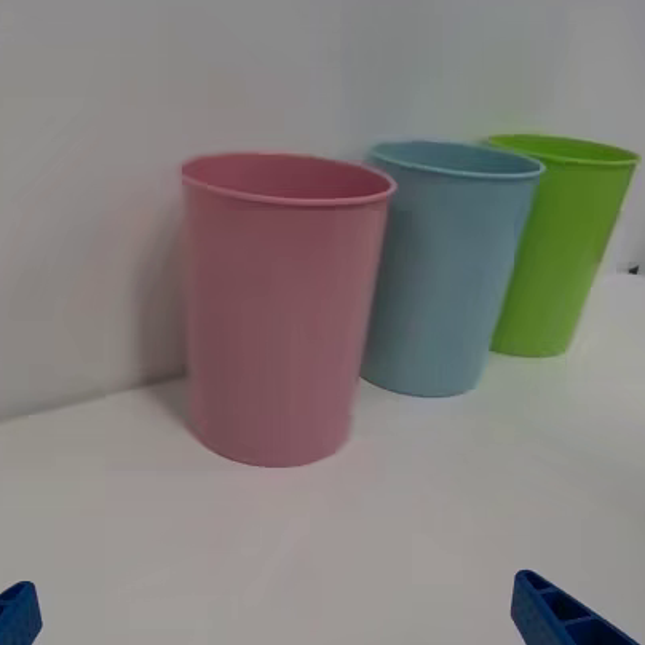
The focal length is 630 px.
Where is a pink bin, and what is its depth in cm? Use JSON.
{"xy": [281, 310], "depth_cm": 45.7}
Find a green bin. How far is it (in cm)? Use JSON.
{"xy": [559, 246], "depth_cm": 66.2}
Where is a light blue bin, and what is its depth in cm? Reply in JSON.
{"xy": [443, 272], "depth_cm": 57.6}
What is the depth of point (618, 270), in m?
0.997
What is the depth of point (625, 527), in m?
0.479
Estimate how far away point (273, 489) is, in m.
0.511
